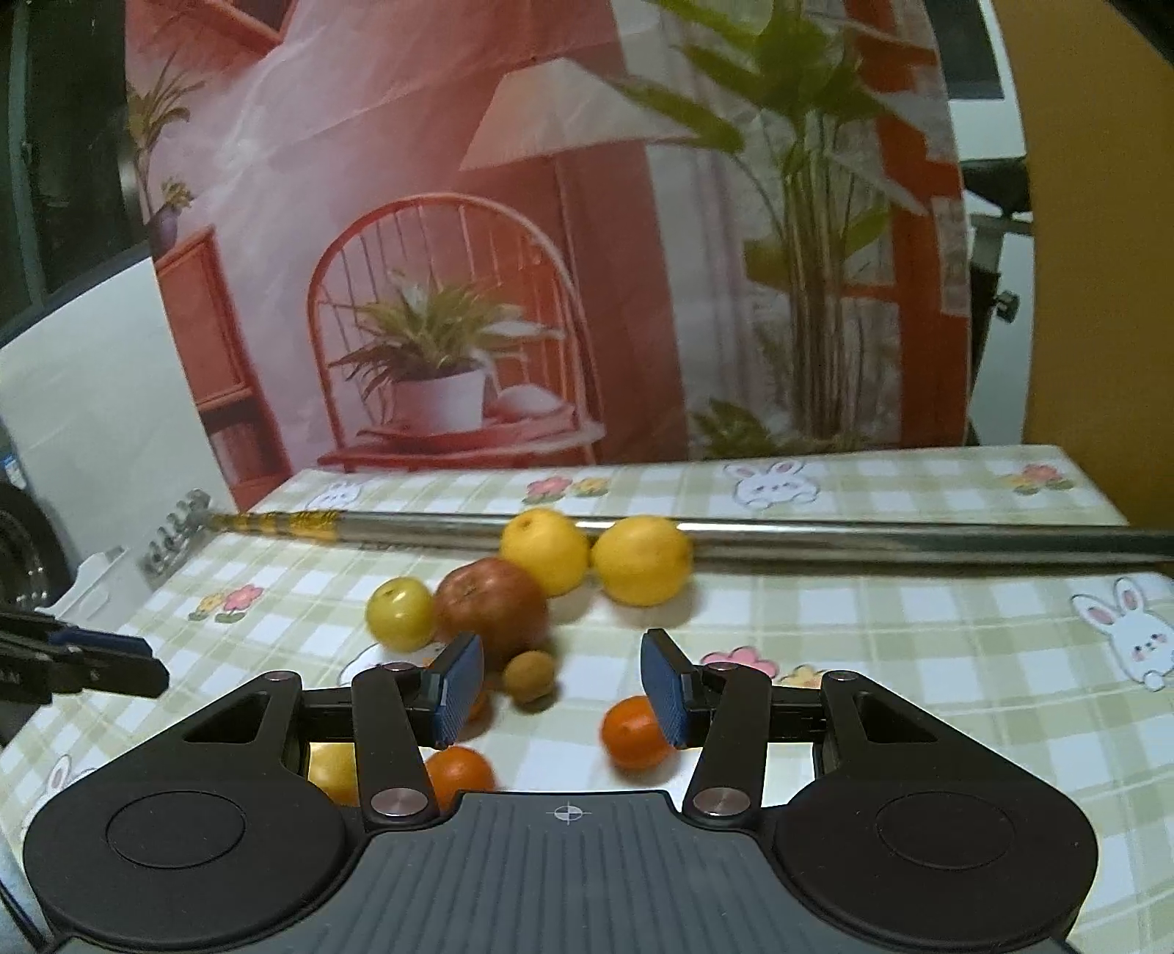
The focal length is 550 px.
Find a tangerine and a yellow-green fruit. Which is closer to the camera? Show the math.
Tangerine: at (633, 740), depth ≈ 22.8 cm
Yellow-green fruit: at (401, 614), depth ≈ 32.3 cm
Depths: 22.8 < 32.3
Closer to the camera: tangerine
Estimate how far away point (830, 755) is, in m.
0.068
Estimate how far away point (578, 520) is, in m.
0.392
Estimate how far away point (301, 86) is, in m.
0.532
